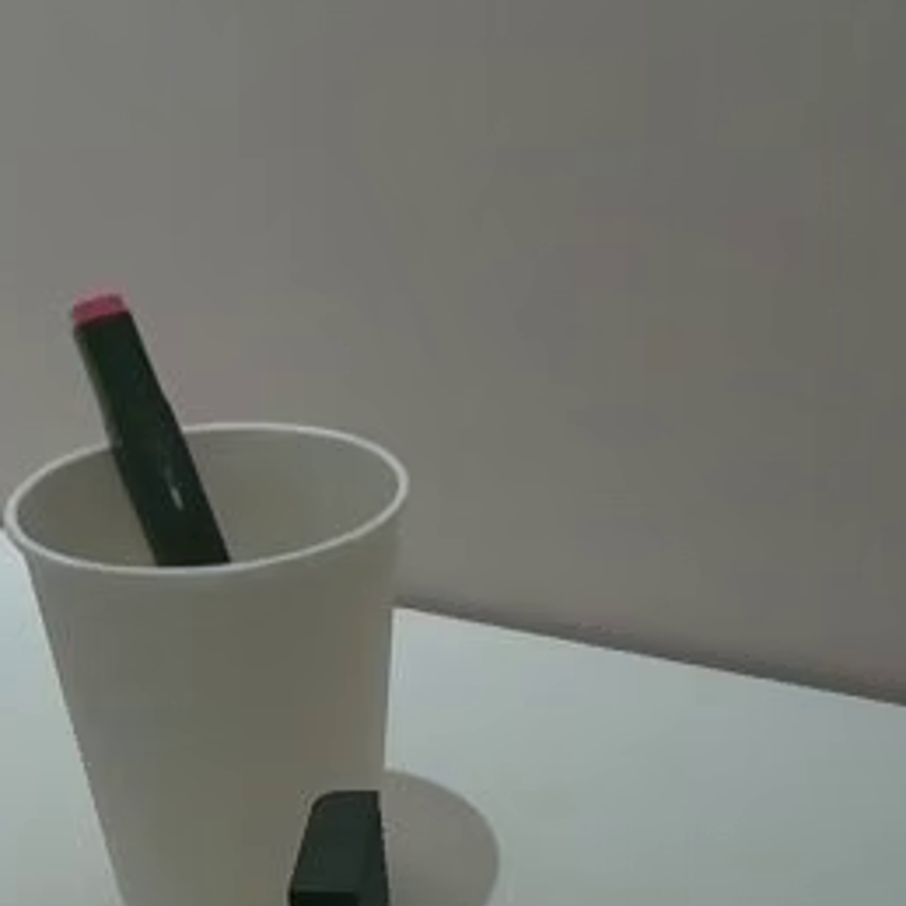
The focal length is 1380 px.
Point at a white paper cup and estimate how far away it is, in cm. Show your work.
Location: (222, 687)
Edges: (70, 723), (391, 623)
Span in pixels = √((391 − 70)² + (723 − 623)²) = 336 px
Actual span ≈ 7.2 cm
Depth = focal length × actual span / span in pixels = 1380 × 7.2 / 336 = 29.6 cm
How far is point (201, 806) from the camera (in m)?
0.30
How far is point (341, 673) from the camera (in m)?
0.30
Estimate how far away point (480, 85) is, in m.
0.43
